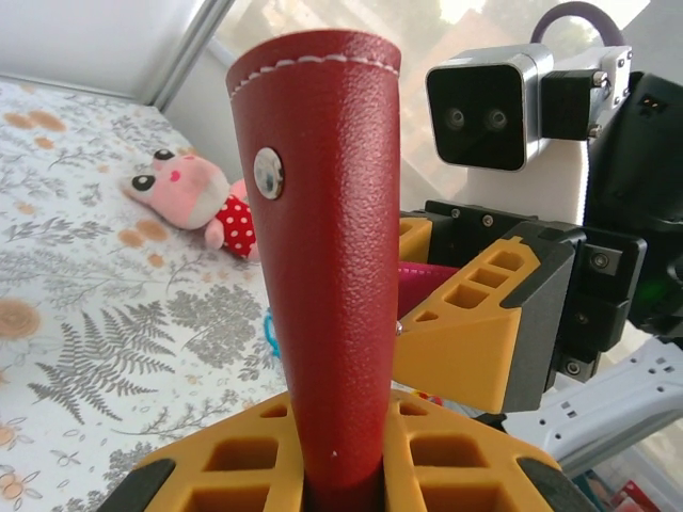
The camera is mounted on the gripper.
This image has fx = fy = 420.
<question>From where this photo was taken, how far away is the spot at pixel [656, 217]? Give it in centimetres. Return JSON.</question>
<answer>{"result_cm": 19.5}</answer>
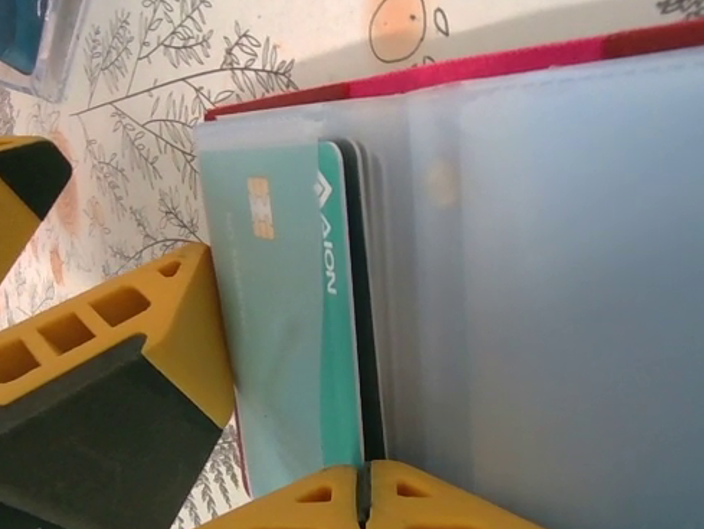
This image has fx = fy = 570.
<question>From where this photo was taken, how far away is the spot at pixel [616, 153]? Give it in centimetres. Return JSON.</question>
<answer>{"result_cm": 6.6}</answer>
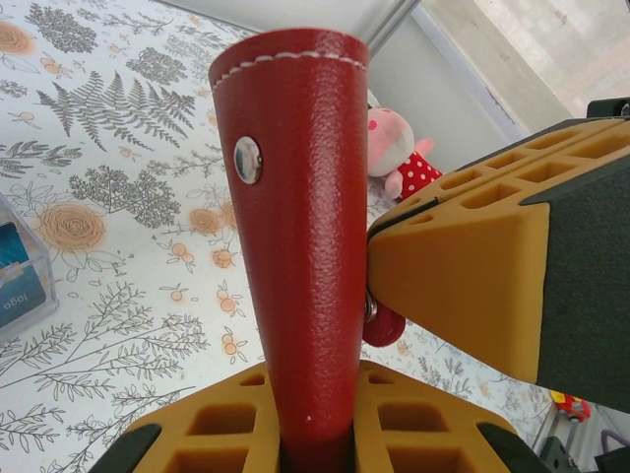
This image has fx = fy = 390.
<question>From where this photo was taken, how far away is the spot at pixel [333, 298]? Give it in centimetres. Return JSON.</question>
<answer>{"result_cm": 5.4}</answer>
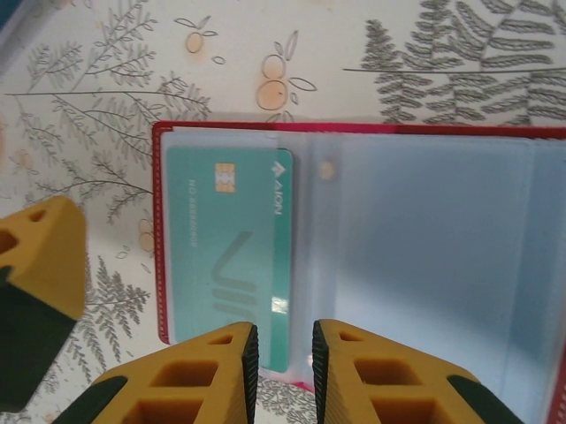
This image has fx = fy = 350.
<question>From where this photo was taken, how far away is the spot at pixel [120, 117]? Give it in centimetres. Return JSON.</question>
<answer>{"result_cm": 16.8}</answer>
